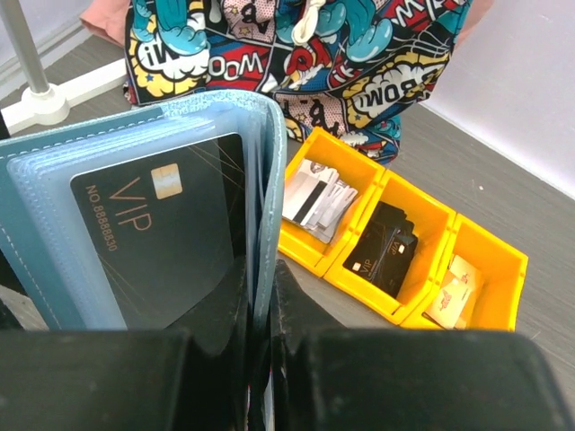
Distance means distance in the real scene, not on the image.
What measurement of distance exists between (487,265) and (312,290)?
27.1 cm

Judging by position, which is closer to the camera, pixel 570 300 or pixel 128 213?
pixel 128 213

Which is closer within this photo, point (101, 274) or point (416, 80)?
point (101, 274)

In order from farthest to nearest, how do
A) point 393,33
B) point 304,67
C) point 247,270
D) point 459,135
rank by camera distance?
point 459,135
point 304,67
point 393,33
point 247,270

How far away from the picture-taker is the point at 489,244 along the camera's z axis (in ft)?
1.875

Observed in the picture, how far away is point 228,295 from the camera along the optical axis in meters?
0.101

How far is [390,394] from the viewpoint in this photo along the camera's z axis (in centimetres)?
3.1

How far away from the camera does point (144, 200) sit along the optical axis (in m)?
0.125

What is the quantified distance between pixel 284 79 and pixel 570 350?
1.992 feet

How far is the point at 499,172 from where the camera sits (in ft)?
2.445

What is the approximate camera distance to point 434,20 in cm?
44.8

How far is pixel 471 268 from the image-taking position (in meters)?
0.605

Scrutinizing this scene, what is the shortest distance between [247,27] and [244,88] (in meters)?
0.090

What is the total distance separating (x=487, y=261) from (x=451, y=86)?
1.138 ft

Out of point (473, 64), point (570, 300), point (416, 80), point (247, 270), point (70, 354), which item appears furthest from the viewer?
point (473, 64)

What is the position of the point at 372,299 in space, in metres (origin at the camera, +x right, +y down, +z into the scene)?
(0.112, 0.112, 0.521)

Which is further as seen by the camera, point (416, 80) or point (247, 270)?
point (416, 80)

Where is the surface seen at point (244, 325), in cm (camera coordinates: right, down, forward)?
(-1.0, 2.5, 8.6)

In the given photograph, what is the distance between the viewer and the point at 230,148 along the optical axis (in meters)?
0.126

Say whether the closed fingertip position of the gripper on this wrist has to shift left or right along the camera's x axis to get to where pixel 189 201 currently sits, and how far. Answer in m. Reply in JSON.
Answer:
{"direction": "left", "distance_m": 0.023}

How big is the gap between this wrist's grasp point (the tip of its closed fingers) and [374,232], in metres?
0.441

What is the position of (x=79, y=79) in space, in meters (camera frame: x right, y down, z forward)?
(-0.313, -0.205, 0.566)

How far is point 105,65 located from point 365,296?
519 mm

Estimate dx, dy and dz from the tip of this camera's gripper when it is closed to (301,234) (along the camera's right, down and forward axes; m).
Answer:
(0.031, 0.008, 0.424)

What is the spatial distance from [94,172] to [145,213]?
0.069 feet

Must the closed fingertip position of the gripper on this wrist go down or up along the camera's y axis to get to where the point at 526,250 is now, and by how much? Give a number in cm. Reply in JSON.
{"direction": "down", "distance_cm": 4.0}

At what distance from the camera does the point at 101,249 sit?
12.9 centimetres
